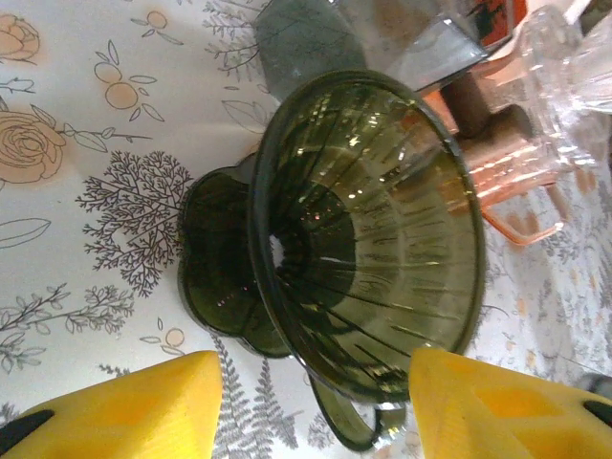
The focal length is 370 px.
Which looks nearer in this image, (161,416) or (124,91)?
(161,416)

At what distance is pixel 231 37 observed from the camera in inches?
7.46

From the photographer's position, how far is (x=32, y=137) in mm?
133

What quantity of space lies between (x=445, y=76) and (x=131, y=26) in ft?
0.455

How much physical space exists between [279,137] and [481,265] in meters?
0.098

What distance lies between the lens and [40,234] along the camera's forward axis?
0.427 feet

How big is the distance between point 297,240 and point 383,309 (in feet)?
0.186

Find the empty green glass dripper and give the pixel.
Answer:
[363,239]

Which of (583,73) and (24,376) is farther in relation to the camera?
(583,73)

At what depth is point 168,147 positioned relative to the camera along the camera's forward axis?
0.162 metres

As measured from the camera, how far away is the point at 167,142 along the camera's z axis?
16.2 cm

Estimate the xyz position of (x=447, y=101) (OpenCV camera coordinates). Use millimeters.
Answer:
(66, -62, 179)

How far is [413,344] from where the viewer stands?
134mm

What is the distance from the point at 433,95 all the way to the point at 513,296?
227mm

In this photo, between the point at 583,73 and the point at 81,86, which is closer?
the point at 81,86

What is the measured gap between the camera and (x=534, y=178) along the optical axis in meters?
0.231

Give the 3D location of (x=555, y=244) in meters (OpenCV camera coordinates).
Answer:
(0.266, 0.015, 0.399)

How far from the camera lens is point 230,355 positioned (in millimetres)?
166
